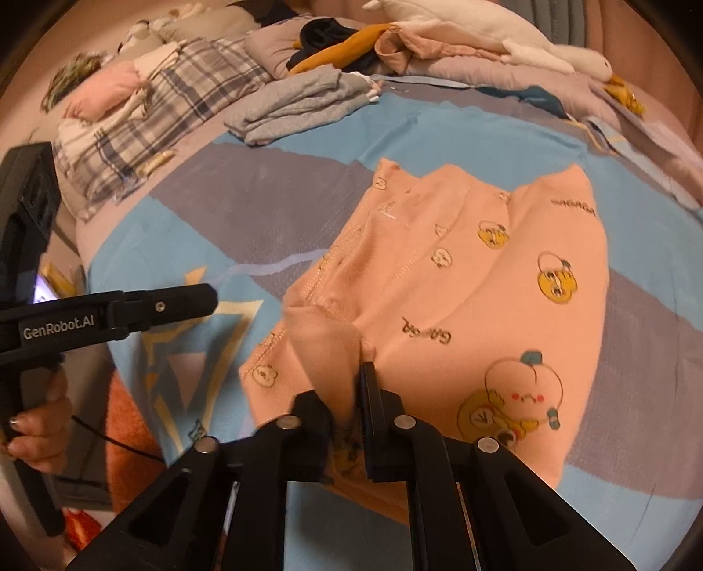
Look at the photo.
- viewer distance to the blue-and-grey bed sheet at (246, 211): 256 mm
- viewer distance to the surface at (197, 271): 222 mm
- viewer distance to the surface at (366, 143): 290 mm
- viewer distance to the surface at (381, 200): 190 mm
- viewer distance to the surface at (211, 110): 579 mm
